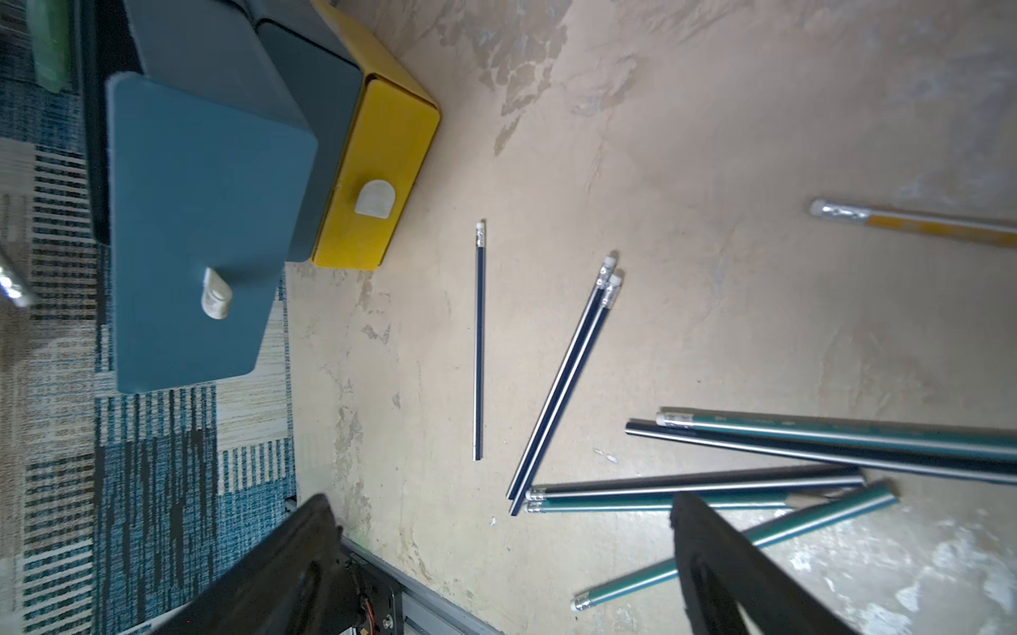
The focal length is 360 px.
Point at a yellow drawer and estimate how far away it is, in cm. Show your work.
Position in the image: (393, 128)
Endpoints: (351, 268), (405, 91)
Span in pixels = sqrt((405 - 351)^2 + (268 - 91)^2) = 185 px
Physical span: about 17.8 cm
Depth = focal length * physical span / span in pixels = 360 * 17.8 / 185 = 34.6 cm
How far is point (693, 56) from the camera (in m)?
0.19
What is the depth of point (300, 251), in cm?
35.7
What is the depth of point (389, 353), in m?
0.41
